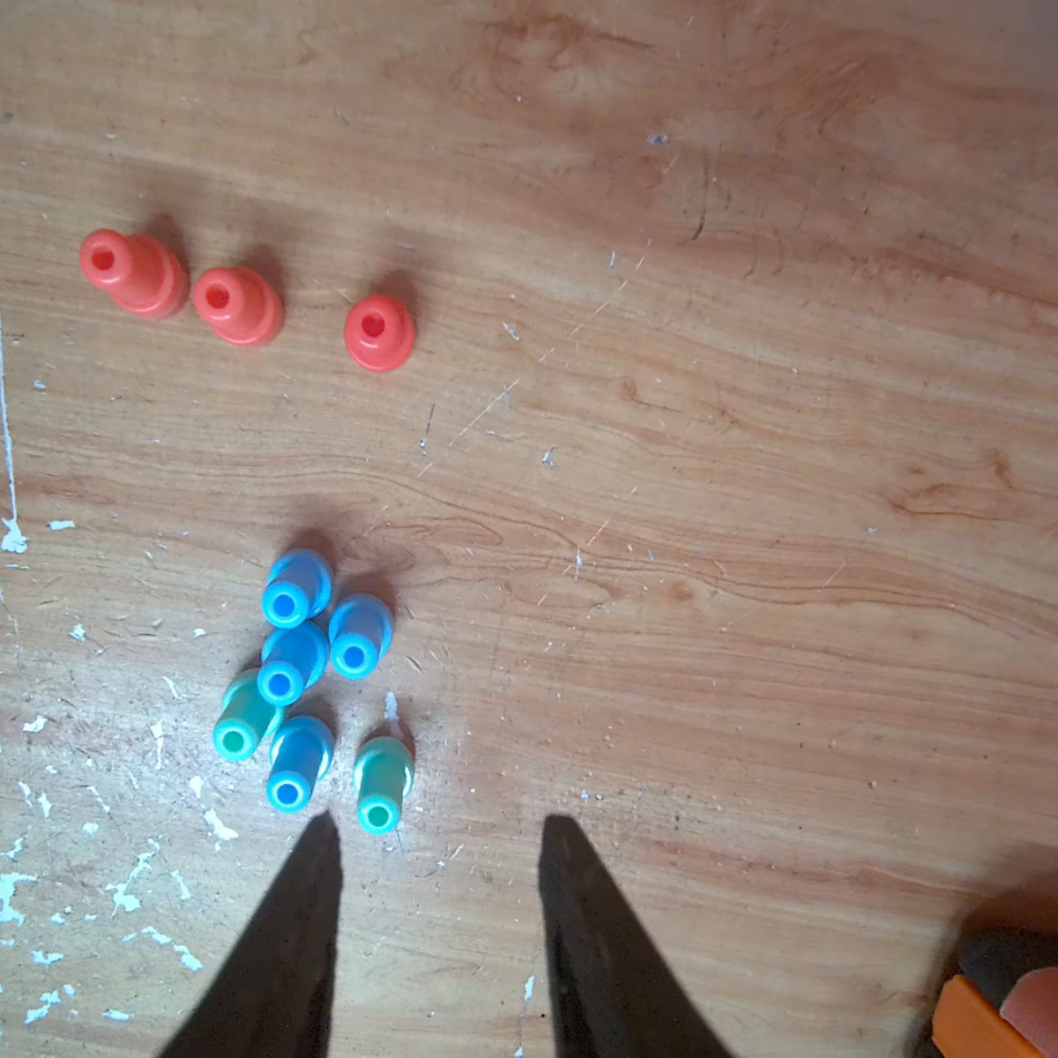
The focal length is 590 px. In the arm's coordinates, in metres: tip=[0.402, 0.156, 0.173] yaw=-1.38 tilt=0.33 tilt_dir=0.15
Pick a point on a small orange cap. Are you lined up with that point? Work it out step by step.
Small orange cap: at (382, 324)
Going straight down, the gripper lands at: (442, 592)
Gap right in the image ~ -0.021 m
Gap up in the image ~ 0.097 m
Image right, in the arm's axes = (cos(yaw), sin(yaw)) = (cos(-1.38), sin(-1.38)) = (0.190, -0.982)
Image up, in the arm's axes = (-sin(yaw), cos(yaw)) = (0.982, 0.190)
Move = gap right * image right + gap up * image up = -0.021 * (0.190, -0.982) + 0.097 * (0.982, 0.190) = (0.091, 0.039) m
New position = tip + move = (0.402, 0.156) + (0.091, 0.039) = (0.493, 0.195) m
Distance to move = sqrt(0.091**2 + 0.039**2) = 0.099 m
Lined up (within 0.02 m)? 0.099 >= 0.02, so no
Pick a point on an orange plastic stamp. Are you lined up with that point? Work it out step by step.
Orange plastic stamp: at (129, 266)
Going straight down, the gripper lands at: (442, 592)
Gap right in the image ~ -0.103 m
Gap up in the image ~ 0.112 m
Image right, in the arm's axes = (cos(yaw), sin(yaw)) = (cos(-1.38), sin(-1.38)) = (0.190, -0.982)
Image up, in the arm's axes = (-sin(yaw), cos(yaw)) = (0.982, 0.190)
Move = gap right * image right + gap up * image up = -0.103 * (0.190, -0.982) + 0.112 * (0.982, 0.190) = (0.090, 0.122) m
New position = tip + move = (0.402, 0.156) + (0.090, 0.122) = (0.492, 0.278) m
Distance to move = sqrt(0.090**2 + 0.122**2) = 0.152 m
Lined up (within 0.02 m)? 0.152 >= 0.02, so no
